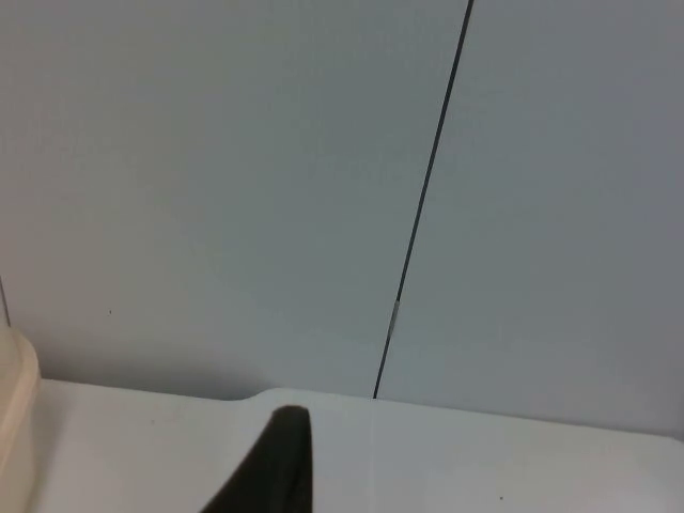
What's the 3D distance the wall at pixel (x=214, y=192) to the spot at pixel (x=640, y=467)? About 51.5 cm, straight-line.
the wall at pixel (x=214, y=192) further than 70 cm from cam no
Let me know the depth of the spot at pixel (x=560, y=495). About 64.1 cm.
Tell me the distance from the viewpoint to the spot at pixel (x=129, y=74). It's 49.0 cm away.
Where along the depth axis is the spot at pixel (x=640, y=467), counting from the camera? Its depth is about 68.4 cm.
